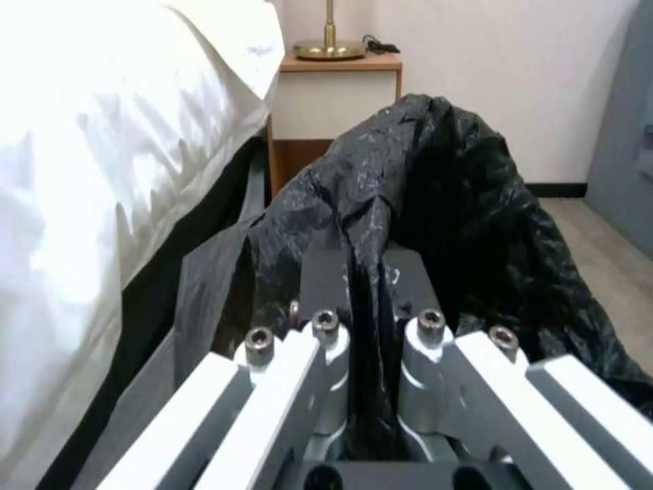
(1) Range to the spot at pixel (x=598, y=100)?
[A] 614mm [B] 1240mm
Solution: B
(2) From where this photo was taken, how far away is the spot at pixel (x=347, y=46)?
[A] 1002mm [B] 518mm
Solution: A
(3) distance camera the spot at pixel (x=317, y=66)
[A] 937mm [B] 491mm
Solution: A
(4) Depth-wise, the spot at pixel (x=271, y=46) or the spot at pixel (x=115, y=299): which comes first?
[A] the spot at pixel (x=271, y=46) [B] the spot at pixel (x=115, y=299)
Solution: B
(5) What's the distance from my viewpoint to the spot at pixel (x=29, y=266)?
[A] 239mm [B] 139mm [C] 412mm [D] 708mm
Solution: A
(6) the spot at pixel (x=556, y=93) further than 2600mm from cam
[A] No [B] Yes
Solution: A
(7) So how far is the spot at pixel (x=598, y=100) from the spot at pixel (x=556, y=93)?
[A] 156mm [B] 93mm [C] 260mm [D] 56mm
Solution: A
